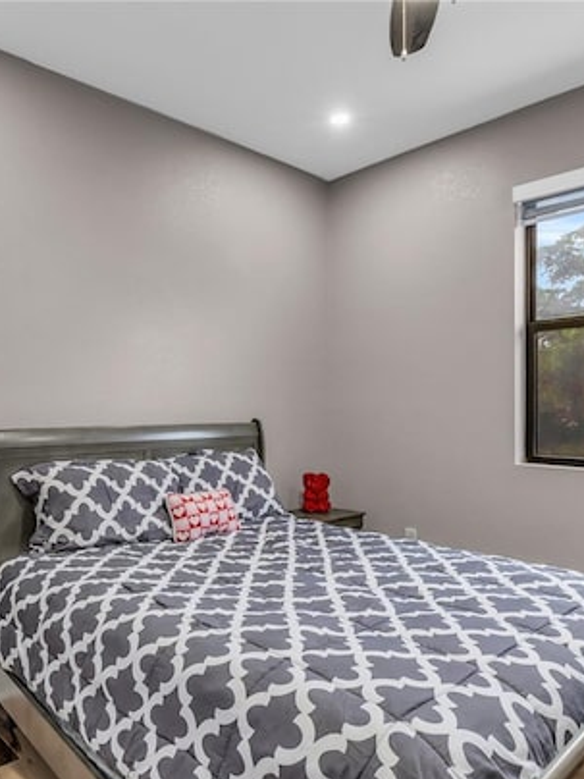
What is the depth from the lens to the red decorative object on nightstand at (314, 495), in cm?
362.5
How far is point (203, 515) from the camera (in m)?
2.652
